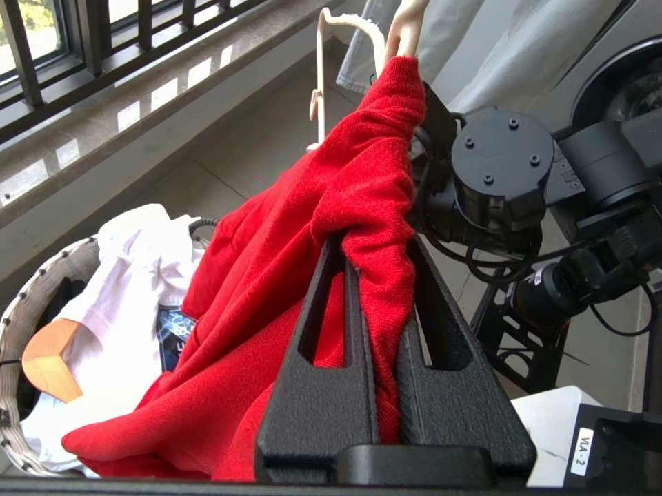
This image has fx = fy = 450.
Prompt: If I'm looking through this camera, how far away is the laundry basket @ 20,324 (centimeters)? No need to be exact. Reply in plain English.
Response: I'd say 61 cm.

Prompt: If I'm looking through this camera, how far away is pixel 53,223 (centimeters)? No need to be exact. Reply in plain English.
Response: I'd say 88 cm.

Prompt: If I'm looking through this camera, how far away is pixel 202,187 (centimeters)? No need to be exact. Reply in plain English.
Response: I'd say 120 cm.

